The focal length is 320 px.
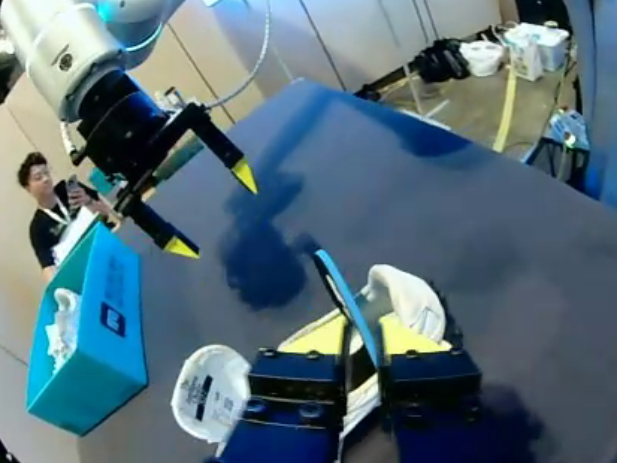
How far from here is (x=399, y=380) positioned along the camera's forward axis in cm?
7.5

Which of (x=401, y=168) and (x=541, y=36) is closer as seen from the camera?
(x=401, y=168)

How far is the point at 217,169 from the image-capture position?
787 millimetres

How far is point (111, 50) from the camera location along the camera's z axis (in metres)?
0.221

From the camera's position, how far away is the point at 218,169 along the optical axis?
2.569ft

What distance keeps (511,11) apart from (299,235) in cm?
282.4

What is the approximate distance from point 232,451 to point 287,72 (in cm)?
222.5

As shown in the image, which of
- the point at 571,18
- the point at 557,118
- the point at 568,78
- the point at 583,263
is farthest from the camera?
the point at 568,78

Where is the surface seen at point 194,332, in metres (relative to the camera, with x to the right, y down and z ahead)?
(-0.182, 0.159, 0.457)

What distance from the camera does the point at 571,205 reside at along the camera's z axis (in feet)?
0.885

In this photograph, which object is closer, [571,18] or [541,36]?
[571,18]

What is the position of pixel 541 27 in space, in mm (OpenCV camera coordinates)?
(1573, -1413, 1398)

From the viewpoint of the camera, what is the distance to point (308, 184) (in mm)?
545

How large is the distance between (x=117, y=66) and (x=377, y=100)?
2.229 meters

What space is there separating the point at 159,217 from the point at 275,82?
6.522ft

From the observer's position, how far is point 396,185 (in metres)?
0.437

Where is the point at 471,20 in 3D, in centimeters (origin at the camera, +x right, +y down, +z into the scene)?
(129.0, -175.1, 192.3)

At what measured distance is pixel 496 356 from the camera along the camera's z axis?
23.8 centimetres

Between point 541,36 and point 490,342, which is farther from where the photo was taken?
point 541,36

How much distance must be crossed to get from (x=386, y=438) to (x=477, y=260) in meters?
0.209

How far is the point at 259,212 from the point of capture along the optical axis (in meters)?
0.564

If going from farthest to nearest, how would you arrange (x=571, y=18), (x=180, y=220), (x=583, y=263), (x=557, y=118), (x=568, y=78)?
(x=568, y=78) → (x=557, y=118) → (x=180, y=220) → (x=571, y=18) → (x=583, y=263)

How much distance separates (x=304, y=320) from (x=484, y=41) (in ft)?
8.812
